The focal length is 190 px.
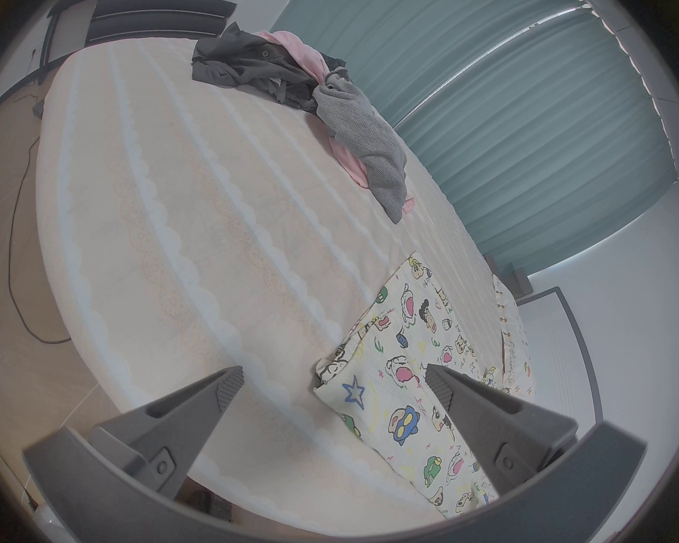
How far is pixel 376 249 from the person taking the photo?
11.55 inches

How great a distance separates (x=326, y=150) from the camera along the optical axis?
338 mm

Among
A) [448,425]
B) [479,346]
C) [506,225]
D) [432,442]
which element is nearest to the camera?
[432,442]

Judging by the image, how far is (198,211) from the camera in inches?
5.58

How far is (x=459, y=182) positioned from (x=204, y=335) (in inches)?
65.47

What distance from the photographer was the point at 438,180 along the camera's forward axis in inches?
51.49

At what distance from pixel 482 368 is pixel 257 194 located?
2.077ft

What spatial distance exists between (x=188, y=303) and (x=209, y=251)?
45 millimetres

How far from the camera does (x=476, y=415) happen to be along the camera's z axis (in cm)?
5.2

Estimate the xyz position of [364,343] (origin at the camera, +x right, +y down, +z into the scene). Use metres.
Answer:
(0.024, 0.069, 0.181)

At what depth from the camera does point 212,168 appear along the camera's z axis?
166 mm

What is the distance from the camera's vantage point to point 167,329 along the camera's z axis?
0.098 meters

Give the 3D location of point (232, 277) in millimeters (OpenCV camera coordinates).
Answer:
(-85, 4, 142)

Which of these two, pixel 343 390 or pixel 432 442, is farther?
pixel 432 442

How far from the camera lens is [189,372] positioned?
0.317 ft

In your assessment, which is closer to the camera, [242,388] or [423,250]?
[242,388]

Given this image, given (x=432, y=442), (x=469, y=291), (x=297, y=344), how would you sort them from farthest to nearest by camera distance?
(x=469, y=291), (x=432, y=442), (x=297, y=344)

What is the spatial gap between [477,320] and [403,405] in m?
0.529

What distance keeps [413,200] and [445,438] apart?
0.491 metres

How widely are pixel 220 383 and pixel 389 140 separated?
1.333 feet

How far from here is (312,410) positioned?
0.137 meters

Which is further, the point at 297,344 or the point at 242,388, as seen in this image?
the point at 297,344

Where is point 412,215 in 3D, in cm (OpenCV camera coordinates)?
(18.8, -14.4, 47.4)
